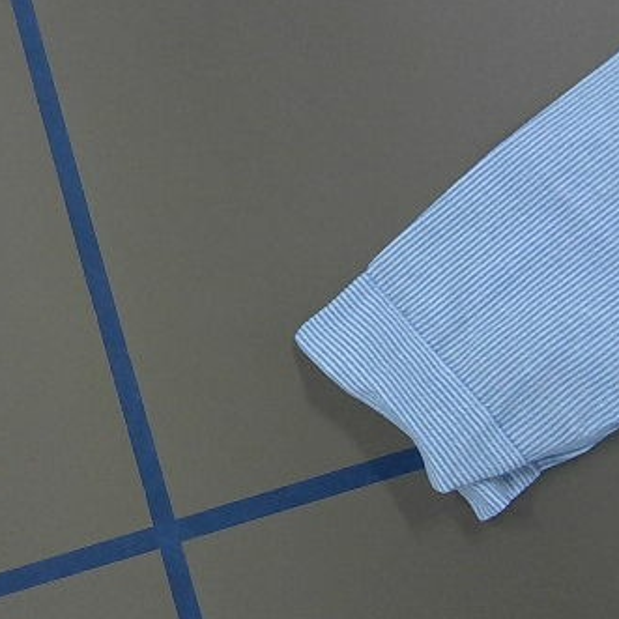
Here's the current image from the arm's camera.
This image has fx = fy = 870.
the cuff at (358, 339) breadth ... 3.5 centimeters.
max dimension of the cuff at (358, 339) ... 9.9 centimeters.
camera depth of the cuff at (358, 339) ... 38.3 centimeters.
